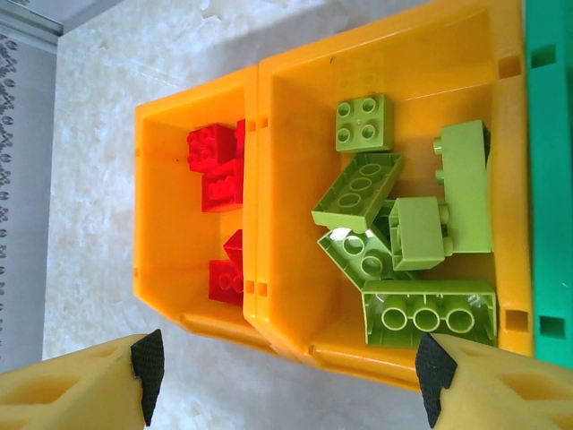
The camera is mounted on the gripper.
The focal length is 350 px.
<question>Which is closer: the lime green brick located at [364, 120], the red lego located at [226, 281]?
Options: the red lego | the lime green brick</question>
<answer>the lime green brick</answer>
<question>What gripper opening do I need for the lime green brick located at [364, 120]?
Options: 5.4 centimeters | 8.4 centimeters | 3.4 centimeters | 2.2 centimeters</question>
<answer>3.4 centimeters</answer>
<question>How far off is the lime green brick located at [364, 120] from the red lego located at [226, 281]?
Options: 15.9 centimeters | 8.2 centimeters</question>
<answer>15.9 centimeters</answer>
